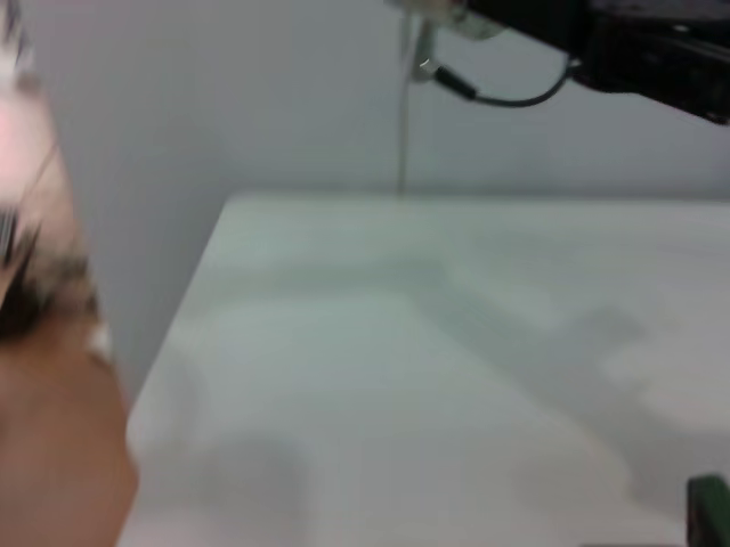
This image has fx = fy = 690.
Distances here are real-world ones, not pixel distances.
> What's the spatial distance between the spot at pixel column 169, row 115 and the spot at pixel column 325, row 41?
The real-world distance between the spot at pixel column 169, row 115 and the spot at pixel column 325, row 41 is approximately 0.184m.
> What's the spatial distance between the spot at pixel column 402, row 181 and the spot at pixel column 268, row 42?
The real-world distance between the spot at pixel column 402, row 181 and the spot at pixel column 268, row 42 is approximately 0.206m.
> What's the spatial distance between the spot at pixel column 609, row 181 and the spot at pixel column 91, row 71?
The real-world distance between the spot at pixel column 609, row 181 and the spot at pixel column 91, row 71 is approximately 0.569m.
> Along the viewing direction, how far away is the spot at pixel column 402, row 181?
The camera sees the spot at pixel column 402, row 181 at a depth of 0.782m.
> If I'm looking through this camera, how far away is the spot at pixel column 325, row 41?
Measured from the camera, the spot at pixel column 325, row 41 is 0.697m away.
